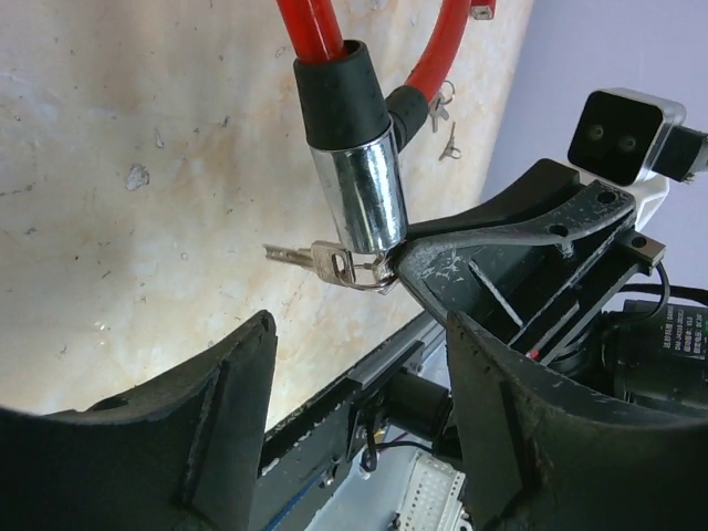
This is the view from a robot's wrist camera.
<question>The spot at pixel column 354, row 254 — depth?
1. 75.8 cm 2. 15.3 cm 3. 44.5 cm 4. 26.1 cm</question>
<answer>2.</answer>
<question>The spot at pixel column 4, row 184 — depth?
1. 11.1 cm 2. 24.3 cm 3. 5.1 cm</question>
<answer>1.</answer>
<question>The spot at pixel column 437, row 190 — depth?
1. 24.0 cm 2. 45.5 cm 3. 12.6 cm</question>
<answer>2.</answer>
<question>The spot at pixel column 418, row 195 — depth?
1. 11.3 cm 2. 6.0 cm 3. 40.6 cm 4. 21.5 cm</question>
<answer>3.</answer>
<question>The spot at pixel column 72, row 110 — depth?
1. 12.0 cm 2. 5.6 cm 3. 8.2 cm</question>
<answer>1.</answer>
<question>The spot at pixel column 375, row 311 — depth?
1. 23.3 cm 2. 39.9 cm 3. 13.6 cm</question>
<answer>2.</answer>
